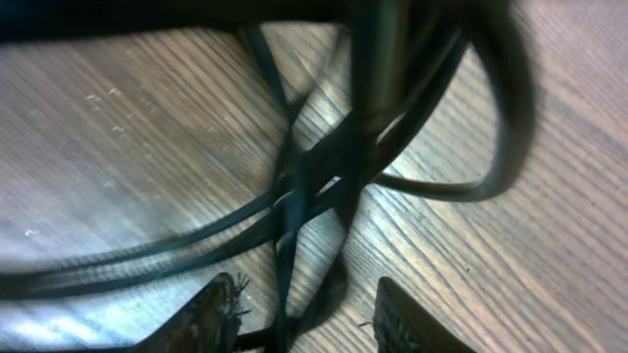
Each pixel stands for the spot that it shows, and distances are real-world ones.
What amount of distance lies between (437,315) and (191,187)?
0.155m

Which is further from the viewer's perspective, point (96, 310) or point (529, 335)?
point (529, 335)

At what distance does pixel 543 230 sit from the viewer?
0.642 ft

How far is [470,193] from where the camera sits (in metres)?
0.191

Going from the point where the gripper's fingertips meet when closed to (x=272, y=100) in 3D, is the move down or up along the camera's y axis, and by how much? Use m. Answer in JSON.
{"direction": "up", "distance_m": 0.076}

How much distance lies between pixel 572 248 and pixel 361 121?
15.6 cm

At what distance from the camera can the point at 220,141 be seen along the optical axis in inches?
6.76

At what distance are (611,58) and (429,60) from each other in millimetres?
132

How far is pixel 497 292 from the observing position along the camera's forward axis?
7.42 inches

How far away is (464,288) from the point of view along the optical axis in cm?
18.6

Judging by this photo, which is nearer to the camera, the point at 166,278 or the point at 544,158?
the point at 166,278

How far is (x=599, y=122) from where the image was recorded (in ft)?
0.681

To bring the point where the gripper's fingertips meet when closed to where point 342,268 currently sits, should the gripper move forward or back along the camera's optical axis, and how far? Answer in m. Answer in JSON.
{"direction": "forward", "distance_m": 0.081}

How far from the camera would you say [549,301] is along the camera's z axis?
193 mm

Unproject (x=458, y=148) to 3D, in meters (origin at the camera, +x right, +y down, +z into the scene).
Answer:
(0.089, -0.016, 0.192)

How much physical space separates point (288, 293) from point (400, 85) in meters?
0.135

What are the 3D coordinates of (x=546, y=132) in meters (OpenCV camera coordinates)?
(0.150, -0.027, 0.201)

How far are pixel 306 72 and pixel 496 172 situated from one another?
130mm

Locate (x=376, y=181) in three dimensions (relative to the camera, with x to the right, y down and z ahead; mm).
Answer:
(37, 4, 183)

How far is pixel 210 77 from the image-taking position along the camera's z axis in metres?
0.173

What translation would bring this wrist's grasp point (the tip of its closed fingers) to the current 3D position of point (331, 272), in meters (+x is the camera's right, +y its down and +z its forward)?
(0.011, 0.019, 0.080)

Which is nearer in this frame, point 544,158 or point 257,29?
point 257,29

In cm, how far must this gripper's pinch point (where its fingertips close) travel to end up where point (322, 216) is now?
8.3

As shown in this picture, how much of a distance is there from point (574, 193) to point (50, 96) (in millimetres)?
308

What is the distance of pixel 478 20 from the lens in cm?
20.1
